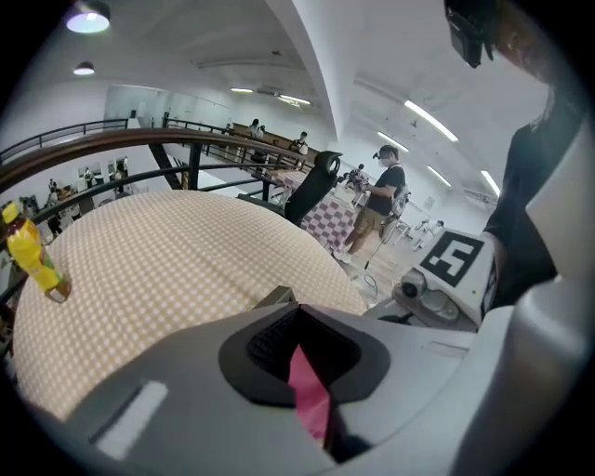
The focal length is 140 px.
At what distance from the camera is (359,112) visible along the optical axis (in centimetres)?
433.8

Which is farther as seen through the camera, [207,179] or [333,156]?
[207,179]

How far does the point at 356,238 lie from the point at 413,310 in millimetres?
2005

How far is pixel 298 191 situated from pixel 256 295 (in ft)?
3.16

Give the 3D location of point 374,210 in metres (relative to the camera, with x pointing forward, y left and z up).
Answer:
(1.712, -1.034, 0.328)

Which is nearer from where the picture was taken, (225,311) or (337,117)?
(225,311)

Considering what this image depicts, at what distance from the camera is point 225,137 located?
35.05 inches

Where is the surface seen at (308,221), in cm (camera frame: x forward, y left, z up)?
(167.0, -13.6, 16.1)

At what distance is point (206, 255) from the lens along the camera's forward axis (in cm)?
32.6

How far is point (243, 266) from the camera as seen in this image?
0.36m

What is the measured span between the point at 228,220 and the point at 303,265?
1.046ft

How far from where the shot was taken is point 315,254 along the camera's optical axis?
543 mm

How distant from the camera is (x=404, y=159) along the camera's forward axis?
4932 millimetres

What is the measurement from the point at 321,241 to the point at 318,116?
669.2cm

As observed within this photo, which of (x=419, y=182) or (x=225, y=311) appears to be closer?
(x=225, y=311)

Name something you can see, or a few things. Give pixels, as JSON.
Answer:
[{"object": "pink cloth", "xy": [310, 395]}]

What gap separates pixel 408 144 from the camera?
15.115 feet

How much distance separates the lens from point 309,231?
5.568 ft
